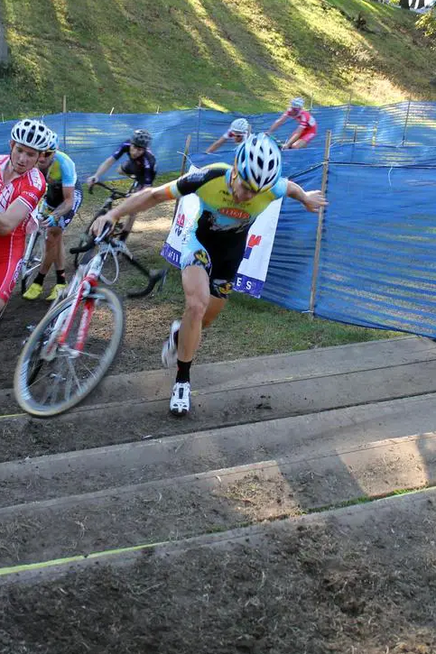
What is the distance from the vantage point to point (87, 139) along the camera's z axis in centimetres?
1621

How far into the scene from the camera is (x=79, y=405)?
18.3ft

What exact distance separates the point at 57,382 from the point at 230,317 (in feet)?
10.5

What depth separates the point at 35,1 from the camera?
87.5 ft

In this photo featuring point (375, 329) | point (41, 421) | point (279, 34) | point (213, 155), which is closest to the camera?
point (41, 421)

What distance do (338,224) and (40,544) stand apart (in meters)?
5.59

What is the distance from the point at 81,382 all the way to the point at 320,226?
12.2 ft

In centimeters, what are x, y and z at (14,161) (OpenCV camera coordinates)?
(-153, -124, 572)

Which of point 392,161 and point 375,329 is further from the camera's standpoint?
point 392,161

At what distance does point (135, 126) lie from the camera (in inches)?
678

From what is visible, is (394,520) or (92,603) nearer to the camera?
(92,603)

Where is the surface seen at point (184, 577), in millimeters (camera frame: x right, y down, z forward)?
(-146, 1087, 3417)

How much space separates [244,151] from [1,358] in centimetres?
324

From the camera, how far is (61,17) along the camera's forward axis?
26.7 meters

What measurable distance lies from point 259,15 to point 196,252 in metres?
32.7

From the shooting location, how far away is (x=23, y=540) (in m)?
3.59

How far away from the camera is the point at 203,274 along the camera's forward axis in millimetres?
5791

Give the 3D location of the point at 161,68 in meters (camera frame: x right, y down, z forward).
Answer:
(-2.07, -9.45, 27.67)

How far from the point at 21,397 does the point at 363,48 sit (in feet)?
118

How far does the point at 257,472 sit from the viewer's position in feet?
14.6

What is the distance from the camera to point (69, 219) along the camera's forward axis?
888 centimetres

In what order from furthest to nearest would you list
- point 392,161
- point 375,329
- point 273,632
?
point 392,161, point 375,329, point 273,632
